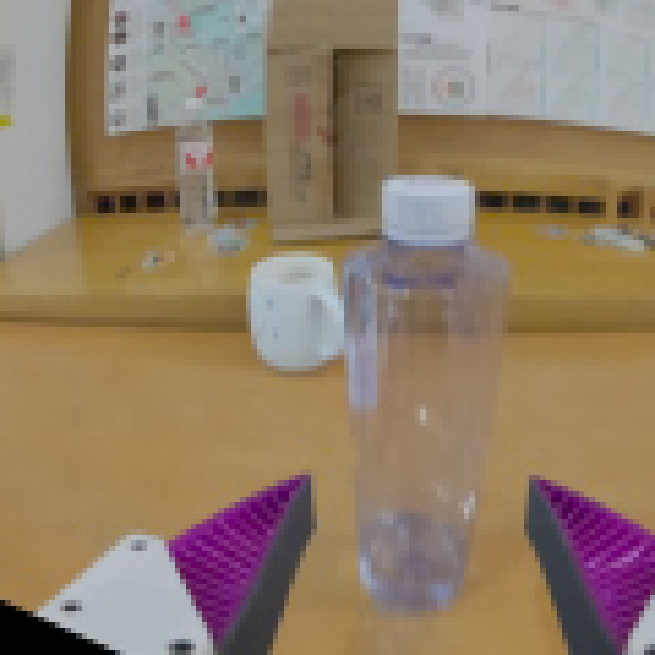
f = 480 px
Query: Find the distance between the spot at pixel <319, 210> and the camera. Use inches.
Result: 30.9 in.
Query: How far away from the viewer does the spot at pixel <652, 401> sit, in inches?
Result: 15.3 in.
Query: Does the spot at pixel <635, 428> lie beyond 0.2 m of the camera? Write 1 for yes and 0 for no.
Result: 1
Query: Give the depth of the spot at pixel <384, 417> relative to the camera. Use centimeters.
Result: 18.0 cm.
